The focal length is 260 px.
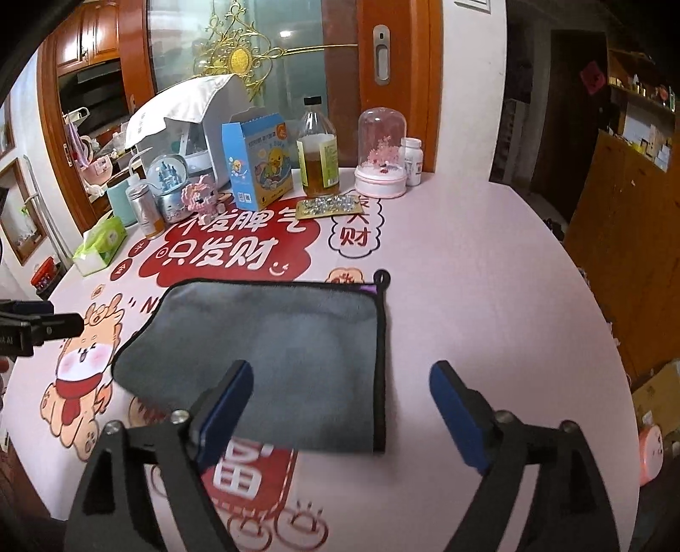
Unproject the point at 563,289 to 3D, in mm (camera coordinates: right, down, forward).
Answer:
(346, -4, 294)

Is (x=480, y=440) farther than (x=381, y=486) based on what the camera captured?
No

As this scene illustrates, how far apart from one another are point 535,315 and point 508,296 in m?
0.05

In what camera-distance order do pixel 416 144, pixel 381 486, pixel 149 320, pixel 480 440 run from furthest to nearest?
pixel 416 144 > pixel 149 320 > pixel 381 486 > pixel 480 440

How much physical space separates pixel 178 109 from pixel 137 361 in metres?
0.49

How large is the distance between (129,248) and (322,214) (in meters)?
0.44

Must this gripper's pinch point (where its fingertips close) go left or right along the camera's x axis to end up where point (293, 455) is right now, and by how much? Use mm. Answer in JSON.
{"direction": "left", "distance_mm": 41}

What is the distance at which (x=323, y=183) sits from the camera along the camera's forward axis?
45.8 centimetres

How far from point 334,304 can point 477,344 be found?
16.3 centimetres

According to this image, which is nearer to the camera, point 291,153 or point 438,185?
point 291,153

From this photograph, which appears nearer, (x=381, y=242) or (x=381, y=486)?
(x=381, y=486)

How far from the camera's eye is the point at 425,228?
40.2 cm

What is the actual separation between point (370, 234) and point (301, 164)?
200 millimetres

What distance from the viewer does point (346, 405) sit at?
0.20 m

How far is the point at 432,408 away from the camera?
0.21 metres

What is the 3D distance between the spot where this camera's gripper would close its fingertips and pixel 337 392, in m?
0.09

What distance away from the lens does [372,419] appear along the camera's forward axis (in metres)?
0.19

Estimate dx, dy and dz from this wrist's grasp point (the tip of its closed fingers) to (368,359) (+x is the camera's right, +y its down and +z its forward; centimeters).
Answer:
(2.4, 2.5, 10.1)

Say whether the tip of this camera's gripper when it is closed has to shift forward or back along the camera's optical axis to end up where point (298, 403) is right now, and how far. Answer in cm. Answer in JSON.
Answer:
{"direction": "forward", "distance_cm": 7.3}

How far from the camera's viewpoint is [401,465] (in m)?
0.17

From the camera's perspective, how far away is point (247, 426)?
18.8 cm

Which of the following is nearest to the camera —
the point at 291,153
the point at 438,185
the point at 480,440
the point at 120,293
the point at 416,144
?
the point at 480,440

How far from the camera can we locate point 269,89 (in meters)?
0.50

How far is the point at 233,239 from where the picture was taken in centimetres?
40.5

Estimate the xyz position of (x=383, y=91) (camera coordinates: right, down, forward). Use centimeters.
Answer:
(10.0, -47.1, 47.3)

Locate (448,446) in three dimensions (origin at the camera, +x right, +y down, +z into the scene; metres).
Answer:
(0.092, 0.133, 0.180)

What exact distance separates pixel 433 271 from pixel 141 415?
0.40 meters
